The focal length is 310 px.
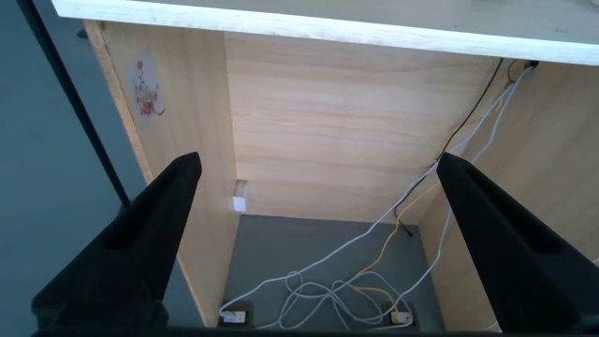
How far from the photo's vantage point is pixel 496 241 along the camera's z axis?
0.313 feet

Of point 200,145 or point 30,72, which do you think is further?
point 30,72

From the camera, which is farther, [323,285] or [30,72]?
[30,72]

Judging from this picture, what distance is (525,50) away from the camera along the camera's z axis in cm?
26.8

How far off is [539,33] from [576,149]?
51.9 centimetres

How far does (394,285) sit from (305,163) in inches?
21.11

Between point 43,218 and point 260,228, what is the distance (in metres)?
0.77

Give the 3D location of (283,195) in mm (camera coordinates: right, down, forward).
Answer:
(-70, 73, 1164)

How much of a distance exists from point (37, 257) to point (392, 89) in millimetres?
1279

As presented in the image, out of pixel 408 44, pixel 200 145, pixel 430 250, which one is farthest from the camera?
pixel 430 250

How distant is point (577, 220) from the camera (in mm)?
634

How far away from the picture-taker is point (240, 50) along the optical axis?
2.526ft

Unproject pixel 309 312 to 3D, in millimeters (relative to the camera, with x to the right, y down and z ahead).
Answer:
(23, 450, 1039)

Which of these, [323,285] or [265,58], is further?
[323,285]

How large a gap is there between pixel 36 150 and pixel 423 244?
1.47 meters

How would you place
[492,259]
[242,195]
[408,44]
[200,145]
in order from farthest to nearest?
1. [242,195]
2. [200,145]
3. [408,44]
4. [492,259]

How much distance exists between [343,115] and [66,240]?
102.7 cm

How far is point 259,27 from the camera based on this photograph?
10.19 inches

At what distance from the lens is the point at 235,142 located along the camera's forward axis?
98.2 centimetres

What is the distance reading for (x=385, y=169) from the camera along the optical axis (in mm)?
1068

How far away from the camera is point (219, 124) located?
0.77 m

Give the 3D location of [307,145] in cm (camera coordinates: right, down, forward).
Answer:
(1.7, -9.4, 99.3)

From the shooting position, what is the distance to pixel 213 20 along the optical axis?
254 millimetres
